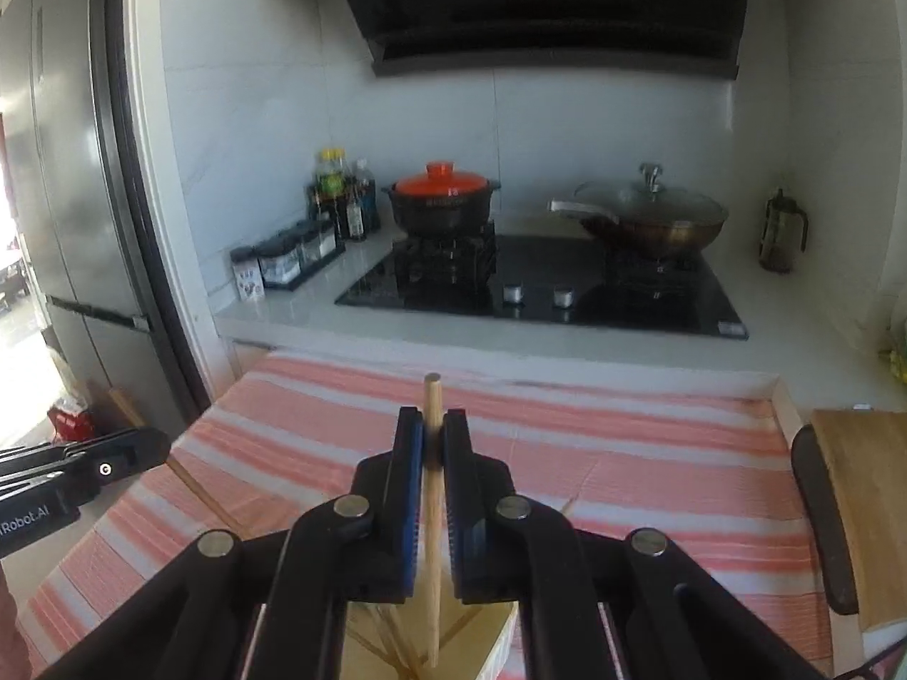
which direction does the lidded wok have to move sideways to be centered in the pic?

left

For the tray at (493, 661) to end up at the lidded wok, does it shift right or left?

right

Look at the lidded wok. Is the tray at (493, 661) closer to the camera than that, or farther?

closer

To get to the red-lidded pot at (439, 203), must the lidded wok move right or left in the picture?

left

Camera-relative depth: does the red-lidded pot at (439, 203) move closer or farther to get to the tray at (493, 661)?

closer

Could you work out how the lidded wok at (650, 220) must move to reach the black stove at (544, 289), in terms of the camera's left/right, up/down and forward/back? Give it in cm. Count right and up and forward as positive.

-14.5, -10.9, +16.4

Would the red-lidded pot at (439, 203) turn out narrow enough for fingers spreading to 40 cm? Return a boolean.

true

